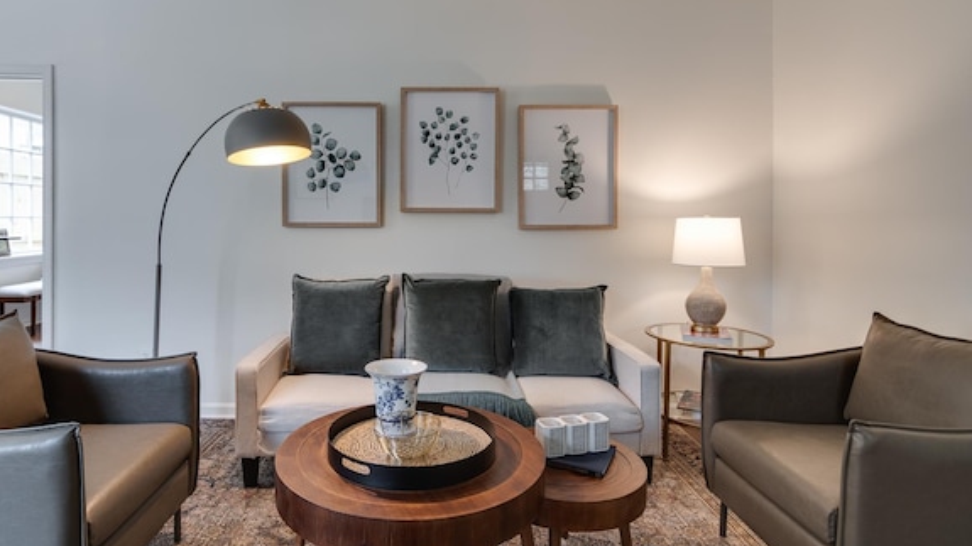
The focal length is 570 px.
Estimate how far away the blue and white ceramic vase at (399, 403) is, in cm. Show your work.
Edges: (395, 357), (395, 438)
Actual size: about 23.8 cm
Size in the image = 438 - 357 = 81 px
Depth = focal length * actual size / size in the image = 570 * 23.8 / 81 = 167.5 cm
